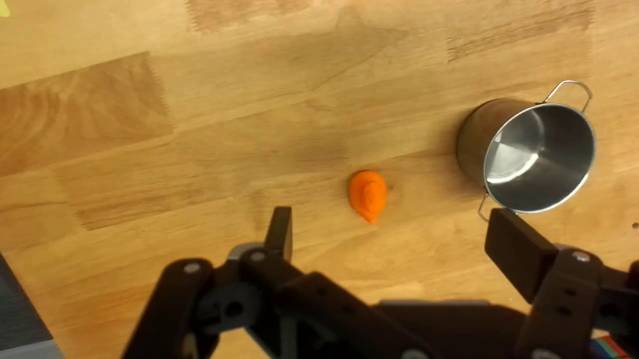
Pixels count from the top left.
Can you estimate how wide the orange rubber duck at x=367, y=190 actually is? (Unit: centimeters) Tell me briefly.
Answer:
Around 3.7 centimeters, I'd say.
